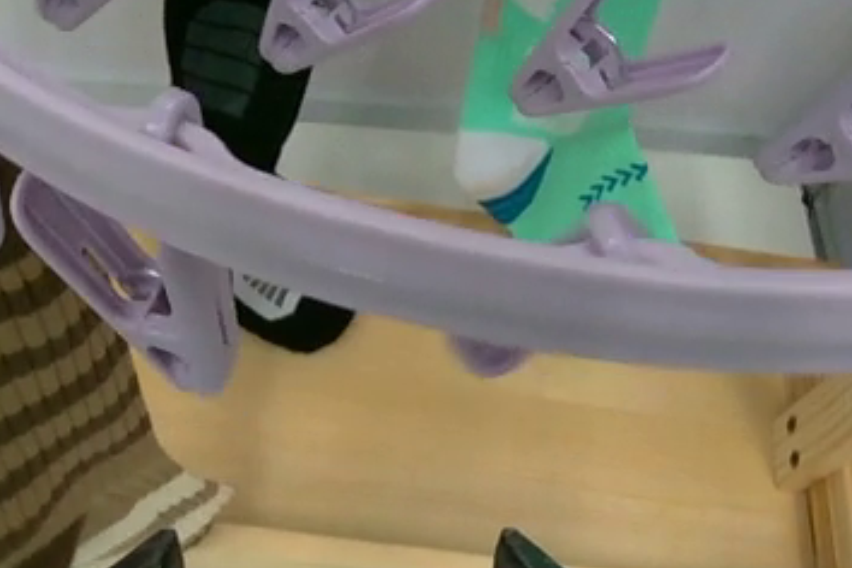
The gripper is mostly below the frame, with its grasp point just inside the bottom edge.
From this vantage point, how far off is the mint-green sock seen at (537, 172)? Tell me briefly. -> The depth is 51.0 centimeters.
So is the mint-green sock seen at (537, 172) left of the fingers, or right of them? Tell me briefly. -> Right!
